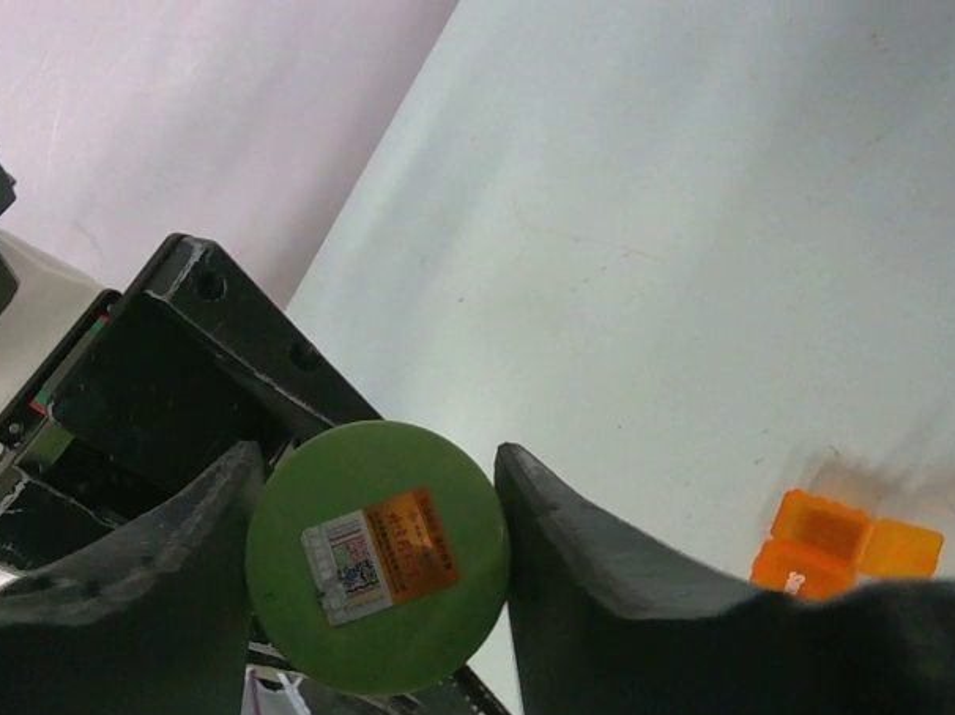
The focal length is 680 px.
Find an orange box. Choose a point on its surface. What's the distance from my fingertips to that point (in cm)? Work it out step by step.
Where the fingertips would meet: pixel (382, 459), depth ≈ 14.9 cm
Orange box: pixel (848, 540), depth ≈ 32.7 cm
Forward = object depth - fingertip depth = 32.7 - 14.9 = 17.8 cm
Right of the fingertips ≈ 22.7 cm
Down from the fingertips ≈ 6.1 cm
Distance = √(forward² + right² + down²) = √(17.8² + 22.7² + 6.1²) = 29.5 cm
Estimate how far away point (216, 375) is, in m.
0.195
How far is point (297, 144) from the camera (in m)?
0.752
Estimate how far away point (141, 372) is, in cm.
18.0
